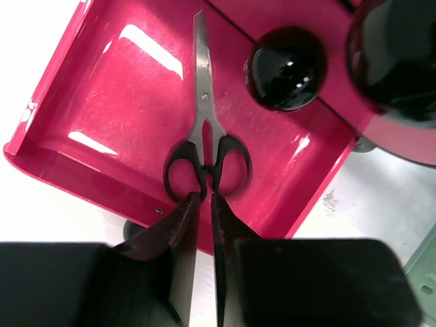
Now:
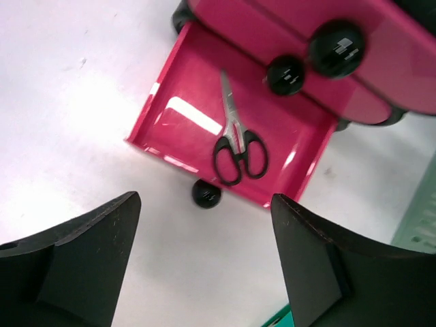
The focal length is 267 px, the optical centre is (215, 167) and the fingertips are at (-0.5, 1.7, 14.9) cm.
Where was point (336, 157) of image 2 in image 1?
[343, 179]
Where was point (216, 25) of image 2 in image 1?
out of view
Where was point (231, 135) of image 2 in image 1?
[199, 140]
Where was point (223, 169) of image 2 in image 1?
[178, 183]
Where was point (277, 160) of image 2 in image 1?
[264, 177]
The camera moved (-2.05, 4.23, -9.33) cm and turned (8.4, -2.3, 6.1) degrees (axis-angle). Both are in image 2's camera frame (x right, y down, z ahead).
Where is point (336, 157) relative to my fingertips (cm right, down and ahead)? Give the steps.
Match in image 1: (343, 179)
Lens distortion: small
With the camera's turn undone = (343, 179) rotated by (-8.4, 2.3, -6.1) degrees = (361, 204)
Parallax in y = 204 - 157 = 47 px
Pixels from centre = 204 - 167 = 37 px
Depth = (focal length · move down - pixels from centre · move ahead) / parallax = (267 · 4.23 - 37 · (-9.33)) / 47 = (1129.41 - (-345.21)) / 47 = 1474.62 / 47 = 31.4 cm
Right of the camera = (x - centre x) · depth / focal length = (336 - 215) · 31.4 / 267 = 14.2 cm
Down from the camera = (y - centre y) · depth / focal length = (157 - 167) · 31.4 / 267 = -1.2 cm
From the fingertips = (right, down, depth) - fingertips = (14.2, -1.2, 31.4) - (-0.5, 1.7, 14.9) = (14.7, -2.9, 16.5) cm
If I closed now, would that point be between the fingertips? no
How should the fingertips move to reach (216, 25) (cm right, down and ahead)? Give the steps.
Match in image 1: out of view, so can't triangulate
Estimated depth ≈ 20.2 cm
Right of the camera ≈ 0.1 cm
Down from the camera ≈ -10.9 cm
From the fingertips = (right, down, depth) - fingertips = (0.1, -10.9, 20.2) - (-0.5, 1.7, 14.9) = (0.6, -12.6, 5.3) cm
If I closed now, would that point be between the fingertips? no
